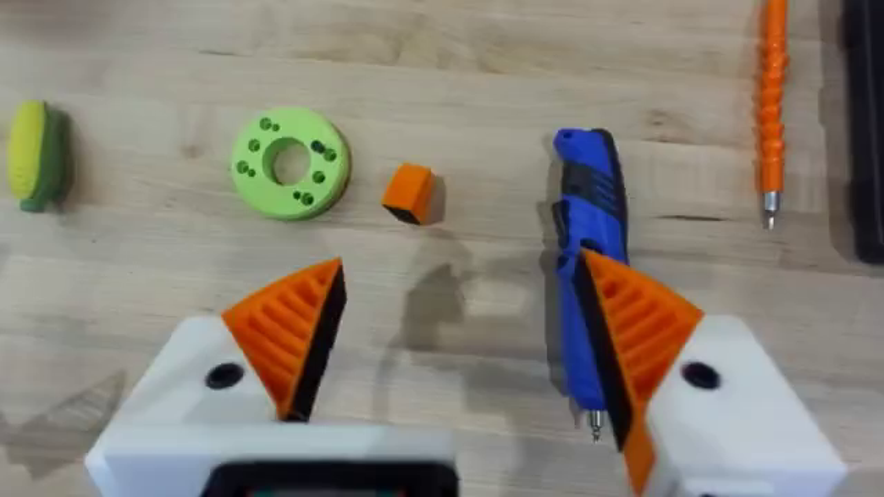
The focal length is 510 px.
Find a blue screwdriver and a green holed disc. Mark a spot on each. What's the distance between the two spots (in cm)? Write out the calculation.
Blue screwdriver: at (590, 207), depth: about 36.3 cm
Green holed disc: at (283, 126), depth: about 39.4 cm
Offset in the image plane: about 24.0 cm
Depth offset = 39.4 - 36.3 = 3.1 cm
Distance = sqrt(offset in the image plane^2 + depth offset^2) = sqrt(24.0^2 + 3.1^2) = 24.2 cm
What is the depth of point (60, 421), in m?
0.404
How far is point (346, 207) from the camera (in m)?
0.407
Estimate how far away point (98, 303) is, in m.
0.410
